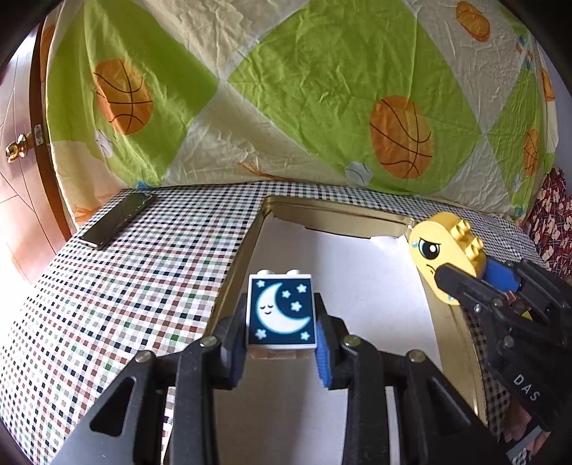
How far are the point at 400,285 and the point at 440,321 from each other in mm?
67

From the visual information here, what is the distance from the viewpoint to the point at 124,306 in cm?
17.6

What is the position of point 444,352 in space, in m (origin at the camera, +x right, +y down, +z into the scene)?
(0.148, 0.097, 0.135)

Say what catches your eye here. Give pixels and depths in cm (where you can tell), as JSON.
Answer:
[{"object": "checked tablecloth", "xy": [125, 286], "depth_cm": 19.6}, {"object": "basketball-print sheet", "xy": [304, 89], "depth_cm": 27.5}, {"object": "yellow brick", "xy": [440, 250], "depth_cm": 10.9}, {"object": "dark phone", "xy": [118, 220], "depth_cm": 28.4}, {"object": "wooden door", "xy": [18, 150]}, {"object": "gold tin tray", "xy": [250, 243], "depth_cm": 22.3}]

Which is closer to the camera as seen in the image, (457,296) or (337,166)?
(457,296)

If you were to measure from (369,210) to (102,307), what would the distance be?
13.23 inches

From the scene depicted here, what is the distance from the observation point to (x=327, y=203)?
0.890 feet

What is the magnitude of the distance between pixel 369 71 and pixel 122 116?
16.71 inches

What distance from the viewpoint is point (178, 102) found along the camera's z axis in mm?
280

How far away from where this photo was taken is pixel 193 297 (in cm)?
19.8

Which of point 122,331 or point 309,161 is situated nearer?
point 122,331

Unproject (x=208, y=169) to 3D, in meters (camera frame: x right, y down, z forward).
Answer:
(-0.130, -0.138, 0.369)

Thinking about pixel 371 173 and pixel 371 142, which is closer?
pixel 371 142

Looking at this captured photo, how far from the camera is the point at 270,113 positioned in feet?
1.018

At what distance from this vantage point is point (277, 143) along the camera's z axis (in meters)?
0.353

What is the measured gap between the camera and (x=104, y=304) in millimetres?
172

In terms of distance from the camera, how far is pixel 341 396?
125 mm

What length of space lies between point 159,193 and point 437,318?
0.472m
